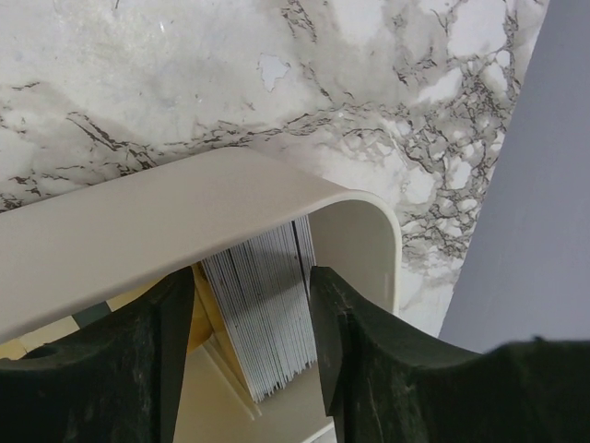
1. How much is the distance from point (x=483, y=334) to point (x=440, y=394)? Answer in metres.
Roughly 0.379 m in a straight line.
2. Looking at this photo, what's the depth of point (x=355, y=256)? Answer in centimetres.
15.5 cm or so.
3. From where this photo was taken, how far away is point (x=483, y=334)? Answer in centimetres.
Close to 38.1 cm.
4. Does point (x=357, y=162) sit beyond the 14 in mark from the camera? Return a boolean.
False
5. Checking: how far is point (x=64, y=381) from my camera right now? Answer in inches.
Around 2.0 in.
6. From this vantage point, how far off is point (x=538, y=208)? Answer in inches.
Looks like 13.0 in.
